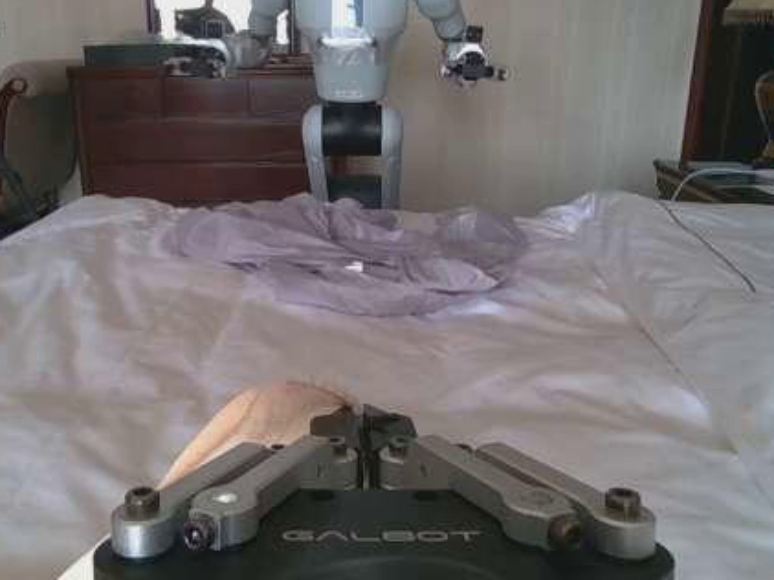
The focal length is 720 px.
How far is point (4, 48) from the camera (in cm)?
344.6
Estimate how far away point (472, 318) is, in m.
0.99
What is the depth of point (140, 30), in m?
3.34
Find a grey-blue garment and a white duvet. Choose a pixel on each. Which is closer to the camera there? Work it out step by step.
Grey-blue garment: at (343, 257), depth ~ 112.1 cm
White duvet: at (716, 358), depth ~ 76.5 cm
Depths: 76.5 < 112.1
Closer to the camera: white duvet
